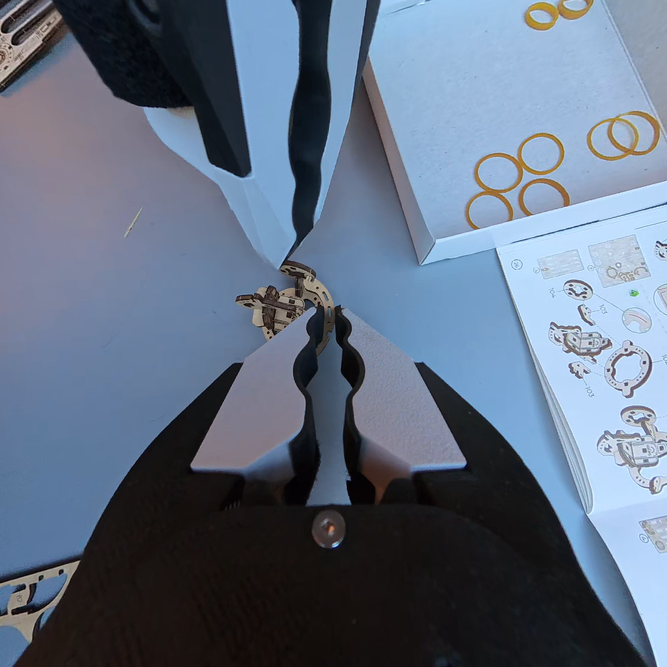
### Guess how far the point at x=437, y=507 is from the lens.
about 5.7 centimeters

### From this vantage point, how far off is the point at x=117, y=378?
about 17.6 centimeters

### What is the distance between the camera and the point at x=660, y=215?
about 16.5 centimeters

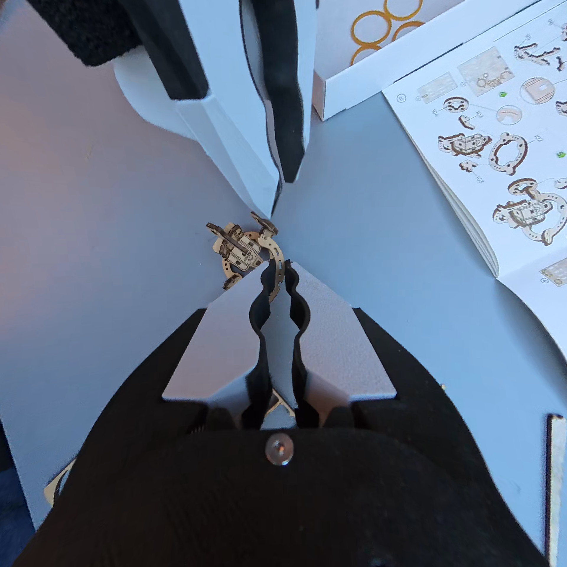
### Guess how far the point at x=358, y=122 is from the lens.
about 17.4 centimeters

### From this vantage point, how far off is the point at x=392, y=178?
about 16.9 centimeters

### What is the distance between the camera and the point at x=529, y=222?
about 14.7 centimeters

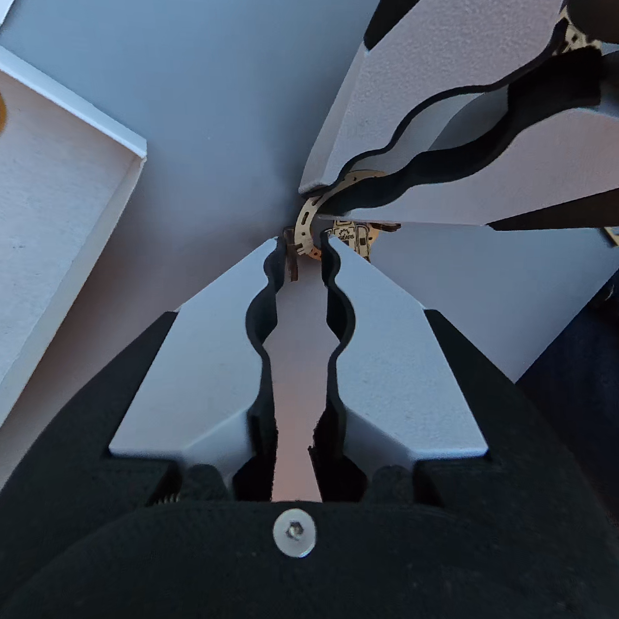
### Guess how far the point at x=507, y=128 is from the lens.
about 8.9 centimeters

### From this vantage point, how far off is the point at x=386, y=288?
about 10.4 centimeters

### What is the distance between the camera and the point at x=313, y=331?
about 20.9 centimeters

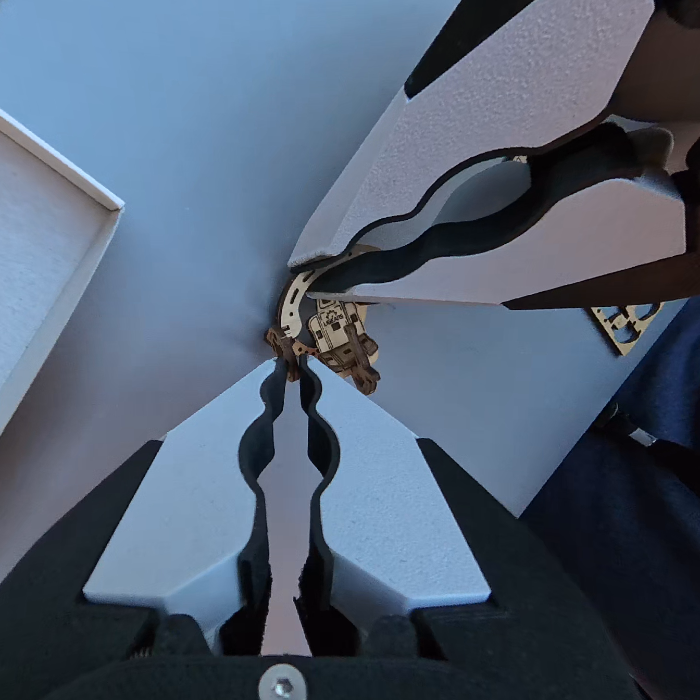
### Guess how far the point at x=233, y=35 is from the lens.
about 14.0 centimeters

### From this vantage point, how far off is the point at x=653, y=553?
about 29.1 centimeters

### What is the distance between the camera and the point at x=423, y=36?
about 17.7 centimeters

